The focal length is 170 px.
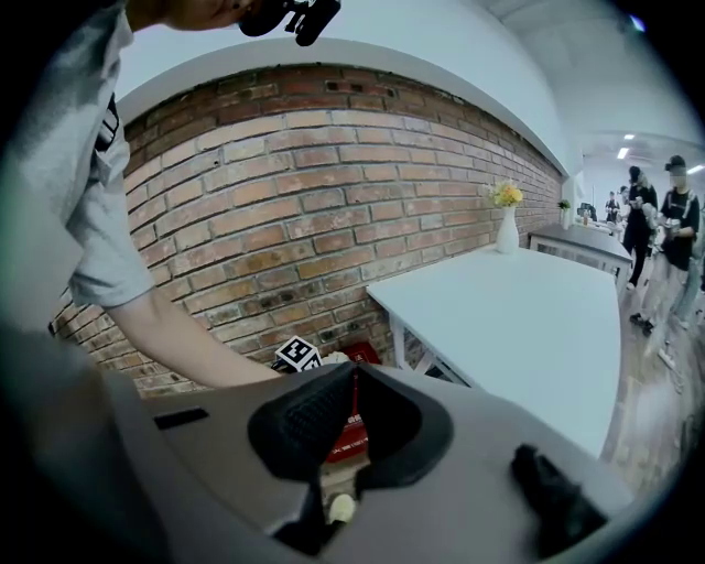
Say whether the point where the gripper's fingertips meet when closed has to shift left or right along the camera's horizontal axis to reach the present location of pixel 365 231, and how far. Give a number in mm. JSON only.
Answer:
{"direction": "right", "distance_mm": 38}

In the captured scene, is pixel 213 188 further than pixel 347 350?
No

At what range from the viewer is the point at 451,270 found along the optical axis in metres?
0.54

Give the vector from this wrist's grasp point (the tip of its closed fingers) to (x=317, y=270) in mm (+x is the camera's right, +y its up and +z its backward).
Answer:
(-101, 88, -371)

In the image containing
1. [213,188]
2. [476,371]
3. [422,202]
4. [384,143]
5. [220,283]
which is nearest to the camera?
[476,371]

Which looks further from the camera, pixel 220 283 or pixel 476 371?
pixel 220 283

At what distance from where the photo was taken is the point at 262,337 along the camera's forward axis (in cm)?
48.0

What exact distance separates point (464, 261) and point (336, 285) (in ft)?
1.66

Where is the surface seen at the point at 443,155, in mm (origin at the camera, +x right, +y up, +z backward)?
(335, 480, -500)

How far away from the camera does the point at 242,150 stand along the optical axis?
0.31m

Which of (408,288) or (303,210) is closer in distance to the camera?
(303,210)

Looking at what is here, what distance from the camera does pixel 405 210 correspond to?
517 mm

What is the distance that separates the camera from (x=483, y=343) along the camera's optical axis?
0.24 m

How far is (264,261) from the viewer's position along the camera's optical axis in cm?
41.9

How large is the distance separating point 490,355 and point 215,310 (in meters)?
0.66

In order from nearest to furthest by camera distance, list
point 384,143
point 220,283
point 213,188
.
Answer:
point 213,188 < point 220,283 < point 384,143

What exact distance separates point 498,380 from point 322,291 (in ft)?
1.51

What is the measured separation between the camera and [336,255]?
0.48 meters

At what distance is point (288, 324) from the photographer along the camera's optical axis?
19.57 inches

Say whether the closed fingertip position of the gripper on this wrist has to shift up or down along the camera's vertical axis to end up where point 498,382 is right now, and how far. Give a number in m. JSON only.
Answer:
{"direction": "down", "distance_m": 0.087}

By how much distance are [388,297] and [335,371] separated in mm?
368

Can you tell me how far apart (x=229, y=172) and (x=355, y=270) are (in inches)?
17.58

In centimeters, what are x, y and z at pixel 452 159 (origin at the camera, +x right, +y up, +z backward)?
(38.5, 48.7, -51.7)

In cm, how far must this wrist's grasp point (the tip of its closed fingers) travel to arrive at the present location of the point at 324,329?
46.3

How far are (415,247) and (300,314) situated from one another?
1.494ft

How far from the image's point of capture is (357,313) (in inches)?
22.44

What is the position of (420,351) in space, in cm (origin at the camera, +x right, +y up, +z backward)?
(32.1, -34.2, -75.6)
